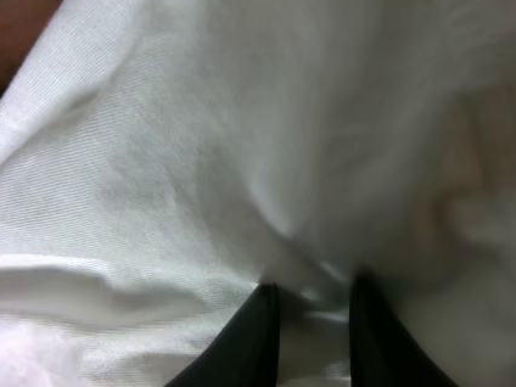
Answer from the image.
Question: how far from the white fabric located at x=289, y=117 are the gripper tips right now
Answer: around 4.7 centimetres

